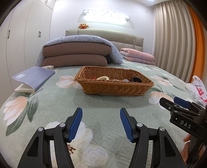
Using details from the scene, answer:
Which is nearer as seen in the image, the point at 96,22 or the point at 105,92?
the point at 105,92

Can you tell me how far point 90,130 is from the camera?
0.16 metres

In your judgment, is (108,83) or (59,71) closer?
(108,83)

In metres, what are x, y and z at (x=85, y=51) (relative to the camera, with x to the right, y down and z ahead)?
(-0.145, -0.319, 0.623)

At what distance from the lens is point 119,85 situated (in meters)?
0.24

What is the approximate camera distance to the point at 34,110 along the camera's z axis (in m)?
0.17

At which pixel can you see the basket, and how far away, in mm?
(113, 87), 255 mm

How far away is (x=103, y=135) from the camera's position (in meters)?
0.15

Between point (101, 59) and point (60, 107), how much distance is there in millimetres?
574

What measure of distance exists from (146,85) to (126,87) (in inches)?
2.77

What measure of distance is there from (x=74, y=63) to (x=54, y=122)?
22.62 inches

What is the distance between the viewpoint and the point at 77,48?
59.7cm

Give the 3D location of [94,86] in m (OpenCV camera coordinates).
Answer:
(-0.025, -0.005, 0.250)

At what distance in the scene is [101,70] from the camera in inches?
15.46

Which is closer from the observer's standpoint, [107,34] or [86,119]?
[86,119]

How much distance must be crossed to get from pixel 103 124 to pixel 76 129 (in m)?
0.10

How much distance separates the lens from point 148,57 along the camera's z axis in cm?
121.2

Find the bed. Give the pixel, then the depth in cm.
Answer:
[103, 103], 24.1 cm

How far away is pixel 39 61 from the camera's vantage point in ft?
1.84
